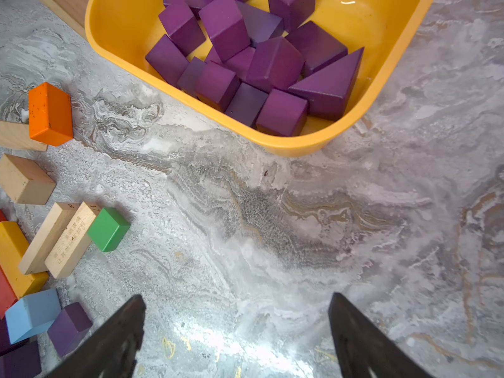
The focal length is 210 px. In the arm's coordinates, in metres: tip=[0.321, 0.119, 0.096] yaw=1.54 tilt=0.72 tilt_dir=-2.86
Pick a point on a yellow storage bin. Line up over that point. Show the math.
Yellow storage bin: pixel (379, 25)
Where the gripper would land: (261, 273)
Error right in the picture ≈ 0.103 m
Error up in the picture ≈ 0.184 m
Picture right, in the arm's axes = (cos(yaw), sin(yaw)) = (cos(1.54), sin(1.54)) = (0.031, 1.000)
Picture up, in the arm's axes = (-sin(yaw), cos(yaw)) = (-1.000, 0.031)
Move = error right * picture right + error up * picture up = 0.103 * (0.031, 1.000) + 0.184 * (-1.000, 0.031) = (-0.181, 0.109) m
Target = tip + move = (0.321, 0.119) + (-0.181, 0.109) = (0.140, 0.228) m
Distance to move = sqrt((-0.181)^2 + 0.109^2) = 0.211 m
Lined up already (within 0.02 m)? 0.211 >= 0.02, so no
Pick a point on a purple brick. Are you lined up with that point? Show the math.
Purple brick: pixel (326, 88)
Where the gripper would land: (261, 273)
Error right in the picture ≈ 0.055 m
Error up in the picture ≈ 0.124 m
Picture right, in the arm's axes = (cos(yaw), sin(yaw)) = (cos(1.54), sin(1.54)) = (0.031, 1.000)
Picture up, in the arm's axes = (-sin(yaw), cos(yaw)) = (-1.000, 0.031)
Move = error right * picture right + error up * picture up = 0.055 * (0.031, 1.000) + 0.124 * (-1.000, 0.031) = (-0.122, 0.059) m
Target = tip + move = (0.321, 0.119) + (-0.122, 0.059) = (0.199, 0.178) m
Distance to move = sqrt((-0.122)^2 + 0.059^2) = 0.136 m
Lined up (within 0.02 m)? 0.136 >= 0.02, so no
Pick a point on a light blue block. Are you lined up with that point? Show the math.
Light blue block: pixel (32, 314)
Where the gripper would land: (261, 273)
Error right in the picture ≈ -0.218 m
Error up in the picture ≈ -0.042 m
Picture right, in the arm's axes = (cos(yaw), sin(yaw)) = (cos(1.54), sin(1.54)) = (0.031, 1.000)
Picture up, in the arm's axes = (-sin(yaw), cos(yaw)) = (-1.000, 0.031)
Move = error right * picture right + error up * picture up = -0.218 * (0.031, 1.000) + (-0.042) * (-1.000, 0.031) = (0.035, -0.219) m
Target = tip + move = (0.321, 0.119) + (0.035, -0.219) = (0.356, -0.100) m
Distance to move = sqrt(0.035^2 + (-0.219)^2) = 0.222 m
Lined up (within 0.02 m)? 0.222 >= 0.02, so no
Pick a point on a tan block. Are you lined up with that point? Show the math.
Tan block: pixel (26, 183)
Where the gripper would land: (261, 273)
Error right in the picture ≈ -0.249 m
Error up in the picture ≈ 0.078 m
Picture right, in the arm's axes = (cos(yaw), sin(yaw)) = (cos(1.54), sin(1.54)) = (0.031, 1.000)
Picture up, in the arm's axes = (-sin(yaw), cos(yaw)) = (-1.000, 0.031)
Move = error right * picture right + error up * picture up = -0.249 * (0.031, 1.000) + 0.078 * (-1.000, 0.031) = (-0.086, -0.247) m
Target = tip + move = (0.321, 0.119) + (-0.086, -0.247) = (0.235, -0.128) m
Distance to move = sqrt((-0.086)^2 + (-0.247)^2) = 0.262 m
Lined up (within 0.02 m)? 0.262 >= 0.02, so no
